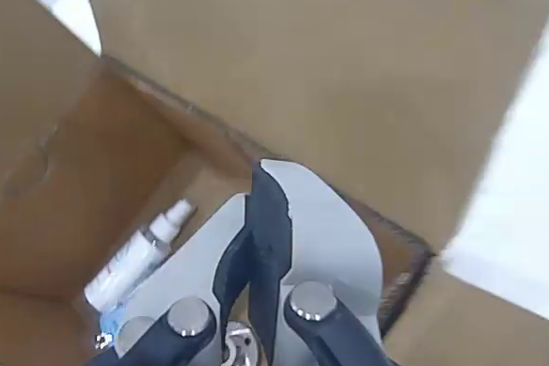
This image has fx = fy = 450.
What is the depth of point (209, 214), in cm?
45.6
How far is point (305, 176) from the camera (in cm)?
11.5
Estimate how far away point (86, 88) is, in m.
0.369
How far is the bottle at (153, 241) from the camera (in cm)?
42.8
